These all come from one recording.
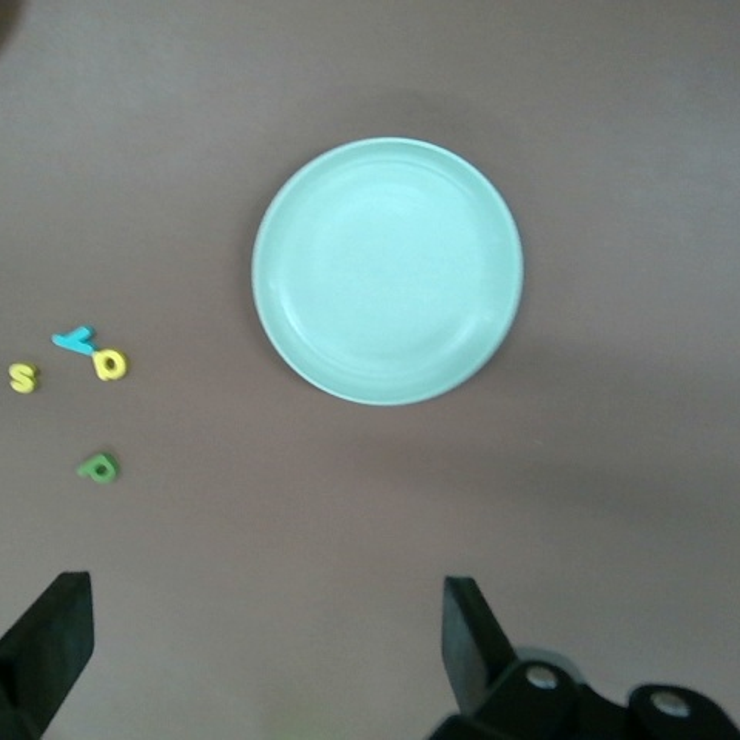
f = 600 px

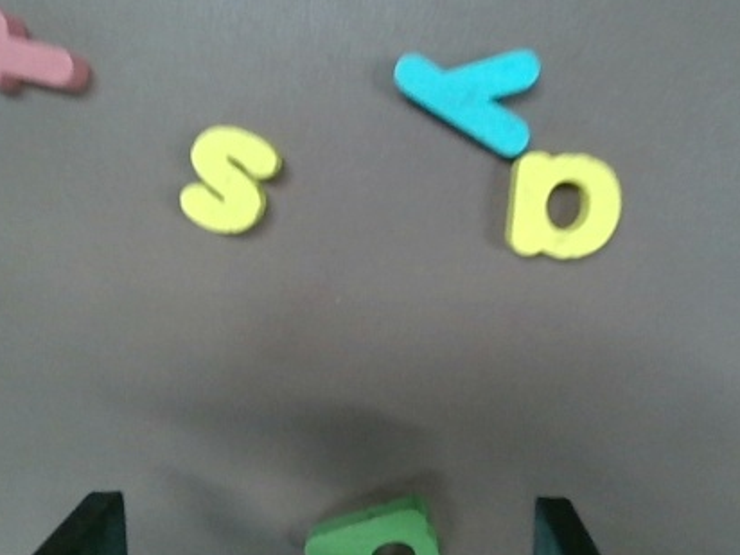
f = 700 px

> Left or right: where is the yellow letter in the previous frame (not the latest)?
left
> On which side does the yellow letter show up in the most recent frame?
right
